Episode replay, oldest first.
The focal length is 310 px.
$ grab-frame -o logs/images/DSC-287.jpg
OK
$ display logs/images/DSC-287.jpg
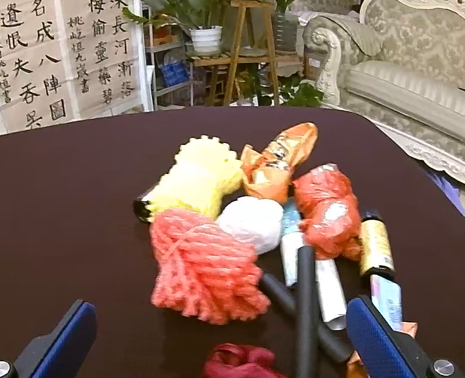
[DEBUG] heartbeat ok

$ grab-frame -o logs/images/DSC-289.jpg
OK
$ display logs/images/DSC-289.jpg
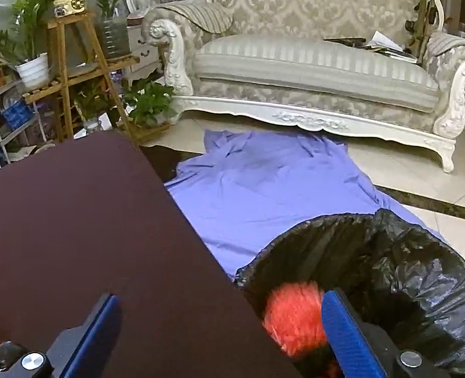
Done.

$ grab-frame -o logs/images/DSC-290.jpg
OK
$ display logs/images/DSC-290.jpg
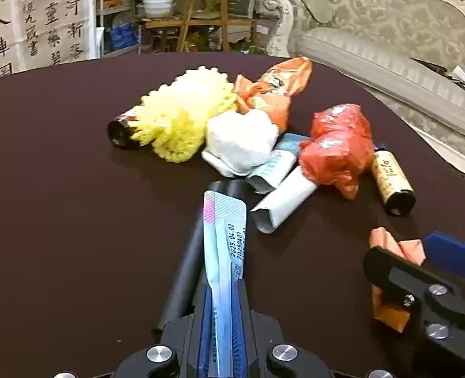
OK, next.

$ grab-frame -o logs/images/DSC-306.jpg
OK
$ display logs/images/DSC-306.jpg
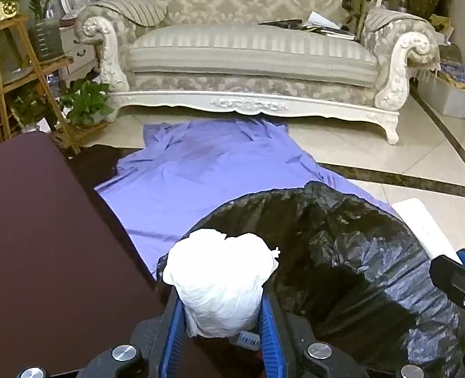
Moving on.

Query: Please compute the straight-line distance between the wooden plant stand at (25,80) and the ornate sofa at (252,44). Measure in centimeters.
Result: 102
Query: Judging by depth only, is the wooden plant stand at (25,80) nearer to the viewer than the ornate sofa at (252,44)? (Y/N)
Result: Y
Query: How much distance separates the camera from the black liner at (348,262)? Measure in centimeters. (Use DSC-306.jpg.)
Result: 31
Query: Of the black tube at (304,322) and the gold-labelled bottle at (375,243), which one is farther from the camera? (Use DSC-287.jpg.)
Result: gold-labelled bottle
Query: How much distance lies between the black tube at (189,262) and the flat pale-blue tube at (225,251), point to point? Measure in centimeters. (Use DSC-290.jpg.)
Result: 2
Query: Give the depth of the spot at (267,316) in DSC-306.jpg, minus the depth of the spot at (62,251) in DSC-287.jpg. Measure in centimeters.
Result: -11
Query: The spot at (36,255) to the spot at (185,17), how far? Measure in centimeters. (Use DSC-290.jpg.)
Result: 136
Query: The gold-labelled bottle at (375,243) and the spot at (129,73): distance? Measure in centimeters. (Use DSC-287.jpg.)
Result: 121
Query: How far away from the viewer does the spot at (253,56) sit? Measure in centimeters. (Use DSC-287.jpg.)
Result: 137
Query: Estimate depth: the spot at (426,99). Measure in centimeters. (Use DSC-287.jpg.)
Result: 131
